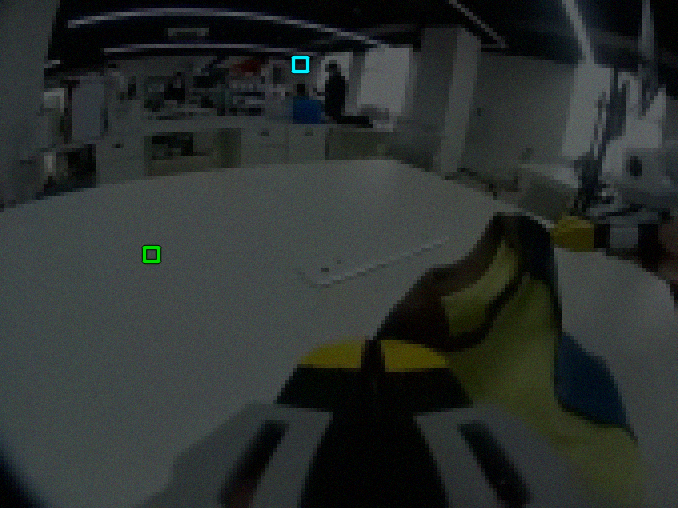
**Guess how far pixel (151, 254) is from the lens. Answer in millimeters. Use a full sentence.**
From where the picture was taken, pixel (151, 254) is about 360 millimetres away.

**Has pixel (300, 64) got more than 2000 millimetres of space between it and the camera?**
yep

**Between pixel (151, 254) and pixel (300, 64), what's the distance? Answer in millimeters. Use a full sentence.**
Taking depth into account, pixel (151, 254) and pixel (300, 64) are 7063 millimetres apart.

